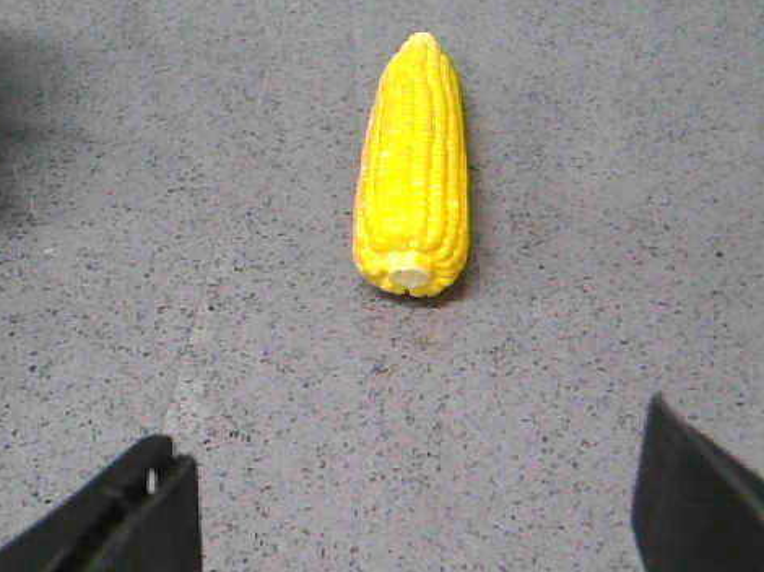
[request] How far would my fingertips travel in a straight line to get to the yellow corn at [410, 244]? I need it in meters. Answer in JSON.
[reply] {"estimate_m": 0.220}
